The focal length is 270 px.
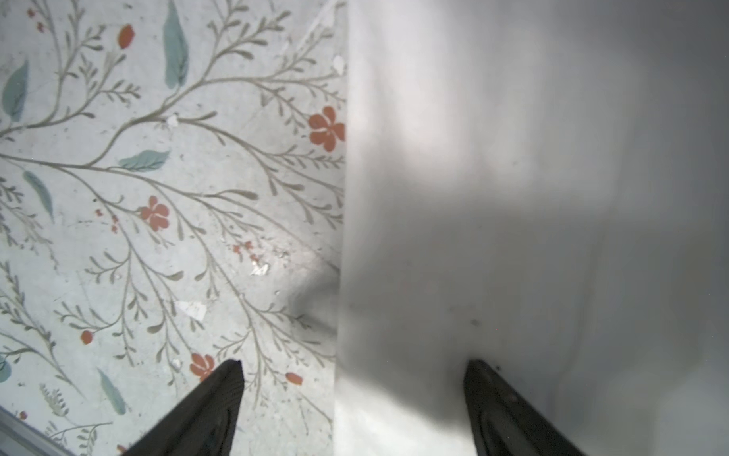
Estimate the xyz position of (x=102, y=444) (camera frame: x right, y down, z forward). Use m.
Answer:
(-0.163, 0.126, 0.162)

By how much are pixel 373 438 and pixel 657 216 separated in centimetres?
12.2

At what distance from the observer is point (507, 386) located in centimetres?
8.1

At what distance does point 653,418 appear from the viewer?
91 millimetres

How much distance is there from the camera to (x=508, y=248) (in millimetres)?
88

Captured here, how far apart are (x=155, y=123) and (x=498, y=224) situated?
13.6cm

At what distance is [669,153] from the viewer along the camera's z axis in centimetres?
7.4

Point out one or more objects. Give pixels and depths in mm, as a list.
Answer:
- cloth (523, 196): 85 mm

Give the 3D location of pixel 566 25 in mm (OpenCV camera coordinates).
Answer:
(53, -50, 71)

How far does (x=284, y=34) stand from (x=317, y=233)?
0.065 metres

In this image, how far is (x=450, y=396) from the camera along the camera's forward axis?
0.102m

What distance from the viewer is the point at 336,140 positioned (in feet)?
0.304

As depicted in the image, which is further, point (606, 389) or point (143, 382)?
point (143, 382)

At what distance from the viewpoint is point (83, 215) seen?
0.125 meters

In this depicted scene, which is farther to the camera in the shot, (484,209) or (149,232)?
(149,232)

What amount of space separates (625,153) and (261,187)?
0.380 ft

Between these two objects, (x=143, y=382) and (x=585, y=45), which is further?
(x=143, y=382)

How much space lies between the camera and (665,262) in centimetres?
8.1
